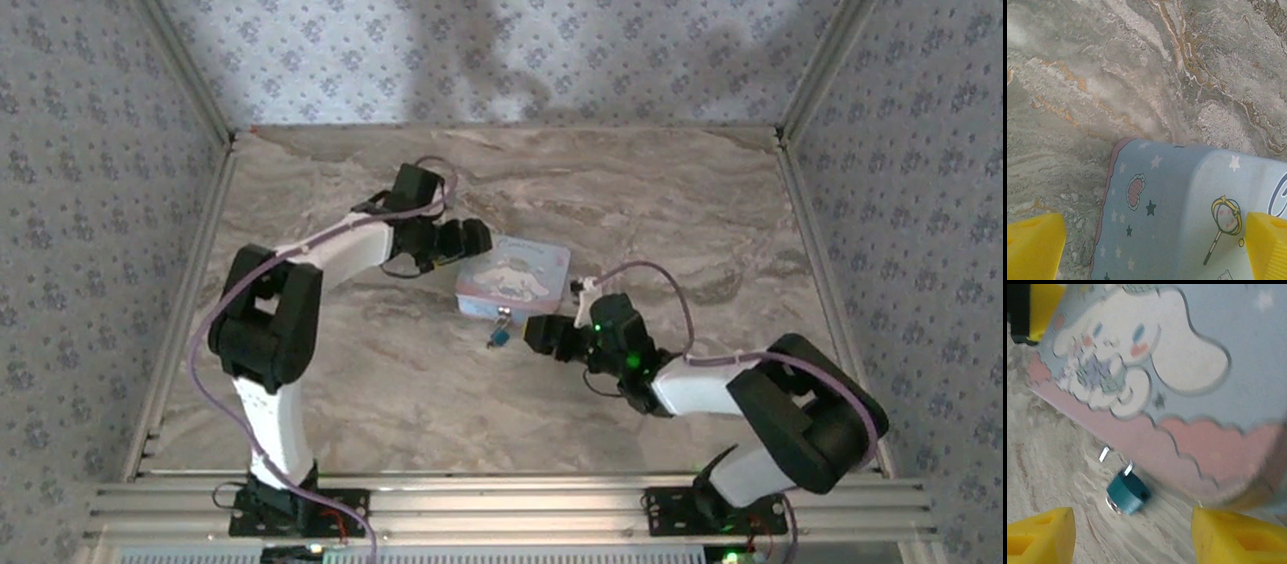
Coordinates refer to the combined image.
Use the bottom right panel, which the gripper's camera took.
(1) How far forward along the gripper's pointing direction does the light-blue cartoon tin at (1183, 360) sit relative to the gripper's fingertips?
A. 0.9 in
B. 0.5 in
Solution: B
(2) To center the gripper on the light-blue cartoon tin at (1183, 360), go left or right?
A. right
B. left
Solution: A
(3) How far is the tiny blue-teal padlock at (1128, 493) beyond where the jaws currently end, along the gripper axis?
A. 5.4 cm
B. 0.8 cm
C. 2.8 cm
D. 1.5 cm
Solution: A
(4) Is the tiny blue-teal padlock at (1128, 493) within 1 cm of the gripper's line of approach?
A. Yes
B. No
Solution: B
